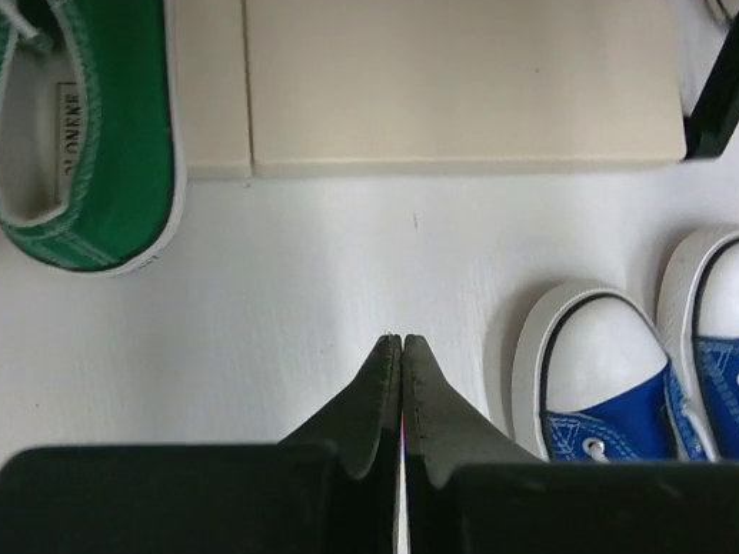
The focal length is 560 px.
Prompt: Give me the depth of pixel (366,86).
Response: 26.4 centimetres

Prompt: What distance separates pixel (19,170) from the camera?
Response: 18.8 centimetres

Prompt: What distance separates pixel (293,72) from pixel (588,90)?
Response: 15.1 centimetres

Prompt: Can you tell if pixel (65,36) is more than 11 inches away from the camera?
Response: no

